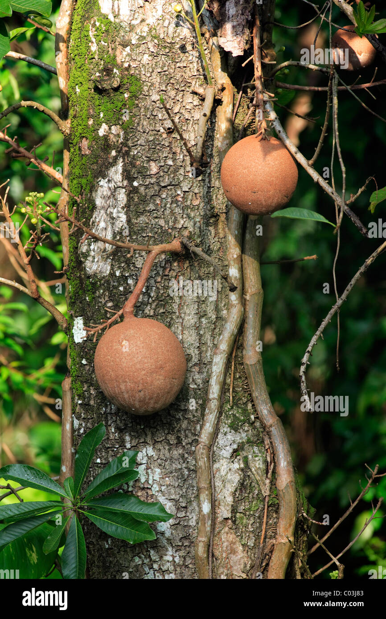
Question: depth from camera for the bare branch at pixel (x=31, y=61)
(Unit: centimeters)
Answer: 193.9 cm

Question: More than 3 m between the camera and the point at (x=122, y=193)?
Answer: Nope

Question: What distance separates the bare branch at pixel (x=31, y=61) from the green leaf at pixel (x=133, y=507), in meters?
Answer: 1.063 m

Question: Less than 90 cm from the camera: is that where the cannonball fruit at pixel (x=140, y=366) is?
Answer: Nope

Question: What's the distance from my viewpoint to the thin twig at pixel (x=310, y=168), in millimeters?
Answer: 1689 mm

